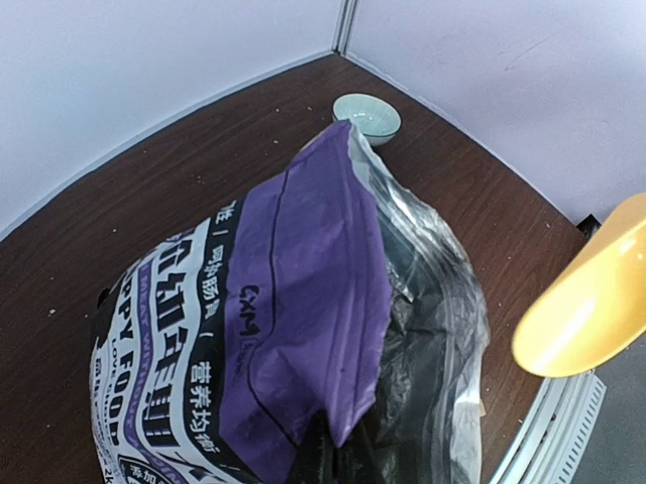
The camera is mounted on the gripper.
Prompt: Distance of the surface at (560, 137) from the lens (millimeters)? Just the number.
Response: 538

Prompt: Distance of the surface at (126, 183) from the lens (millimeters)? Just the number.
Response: 435

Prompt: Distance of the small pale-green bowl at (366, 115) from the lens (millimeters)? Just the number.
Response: 539

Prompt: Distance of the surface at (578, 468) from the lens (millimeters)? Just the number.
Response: 322

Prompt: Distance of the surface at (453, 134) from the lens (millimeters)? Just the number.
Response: 618

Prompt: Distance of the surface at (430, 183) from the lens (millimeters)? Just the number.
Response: 532

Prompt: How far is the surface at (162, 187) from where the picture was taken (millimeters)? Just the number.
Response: 441

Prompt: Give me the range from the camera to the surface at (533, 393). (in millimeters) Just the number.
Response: 377

